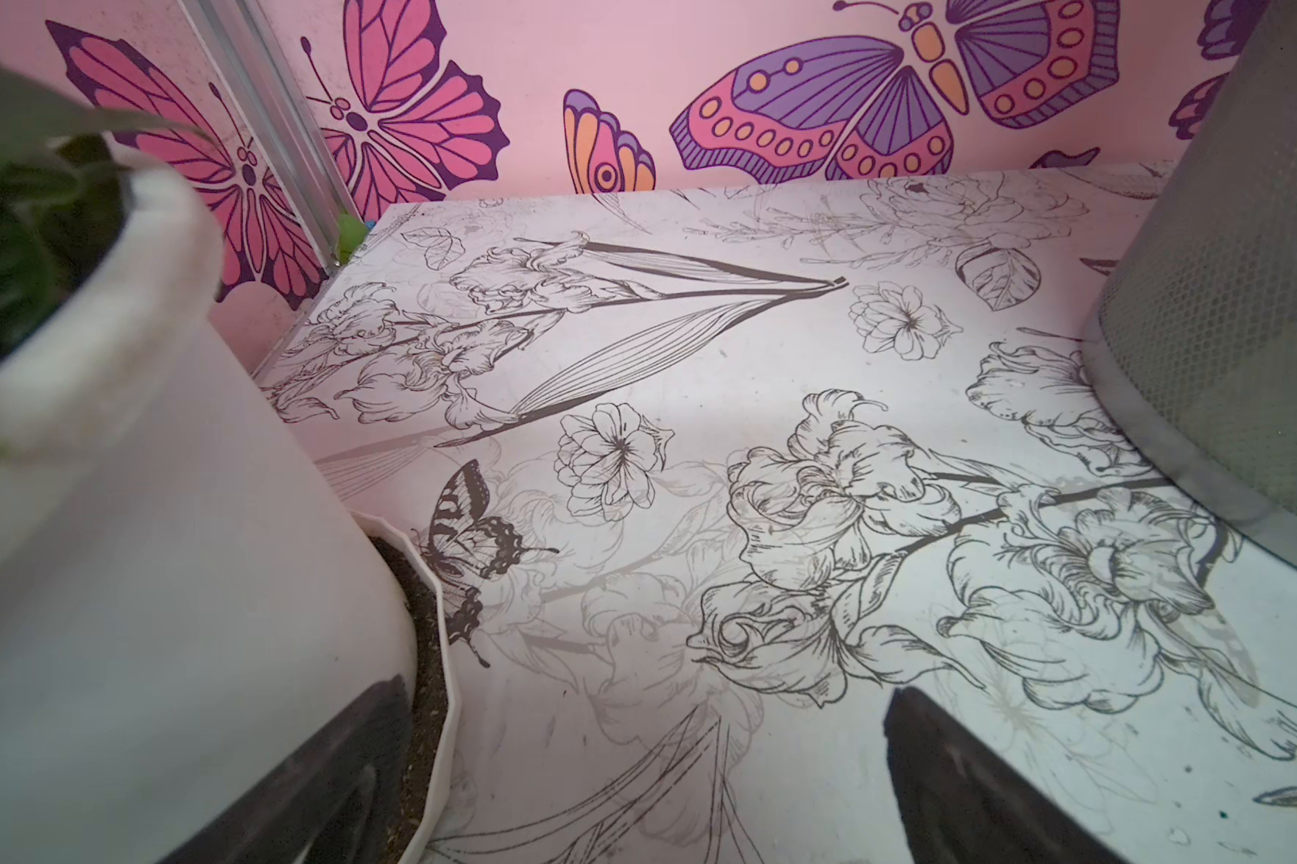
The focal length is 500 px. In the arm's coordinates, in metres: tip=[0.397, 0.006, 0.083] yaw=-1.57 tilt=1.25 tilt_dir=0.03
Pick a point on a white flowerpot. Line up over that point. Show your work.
White flowerpot: pixel (187, 605)
Where the gripper would land: (663, 798)
Gap right in the picture ≈ -0.074 m
Gap up in the picture ≈ 0.007 m
Picture right, in the arm's axes = (cos(yaw), sin(yaw)) = (cos(-1.57), sin(-1.57)) = (0.001, -1.000)
Picture up, in the arm's axes = (-sin(yaw), cos(yaw)) = (1.000, 0.001)
Move = gap right * picture right + gap up * picture up = -0.074 * (0.001, -1.000) + 0.007 * (1.000, 0.001) = (0.007, 0.074) m
Goal = tip + move = (0.397, 0.006) + (0.007, 0.074) = (0.404, 0.080) m
Distance to move = sqrt(0.007^2 + 0.074^2) = 0.074 m
Lined up before moving (within 0.02 m)? 0.074 >= 0.02, so no
